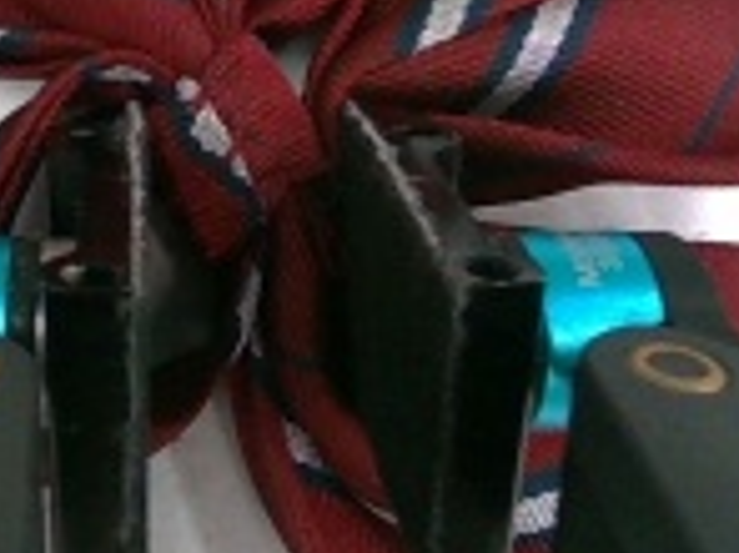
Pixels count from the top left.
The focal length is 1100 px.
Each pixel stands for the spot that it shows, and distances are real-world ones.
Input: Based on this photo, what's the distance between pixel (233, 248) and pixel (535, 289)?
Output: About 24 millimetres.
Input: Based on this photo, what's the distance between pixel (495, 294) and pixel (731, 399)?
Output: About 15 millimetres.
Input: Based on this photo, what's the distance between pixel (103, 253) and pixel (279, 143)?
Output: About 20 millimetres.
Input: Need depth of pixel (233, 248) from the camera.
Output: About 87 millimetres.
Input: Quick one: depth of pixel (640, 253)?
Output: About 86 millimetres.
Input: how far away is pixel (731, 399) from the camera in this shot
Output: About 71 millimetres.
